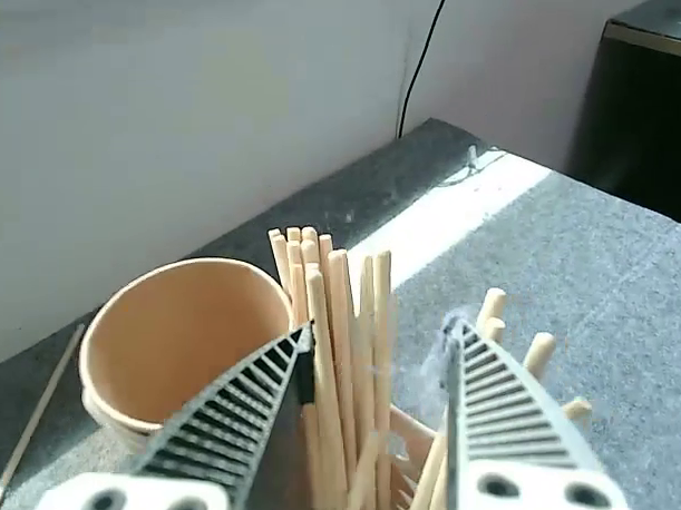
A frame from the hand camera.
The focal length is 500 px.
<question>Can you tell if the paper cups at pixel (169, 342) is more than 50 centimeters away from the camera? (Y/N)</question>
<answer>N</answer>
<question>Depth-wise, the spot at (655, 192) or the spot at (45, 412): which comes first?</question>
<answer>The spot at (45, 412)</answer>
<question>Would the spot at (390, 64) be more than 100 centimeters from the camera in this shot? (Y/N)</question>
<answer>N</answer>
<question>So how far away from us is the spot at (613, 30) in this picture? Use cm.</question>
<answer>94.6 centimeters</answer>
<question>Give me the range from the camera to the spot at (40, 155). Use cm.</question>
<answer>34.6 centimeters</answer>
<question>What is the direct line distance between the paper cups at pixel (169, 342) and the spot at (40, 155)? Use cm.</question>
<answer>21.9 centimeters</answer>
<question>How far do you reckon the spot at (390, 64) is from the spot at (243, 309)? Use cm.</question>
<answer>43.9 centimeters</answer>
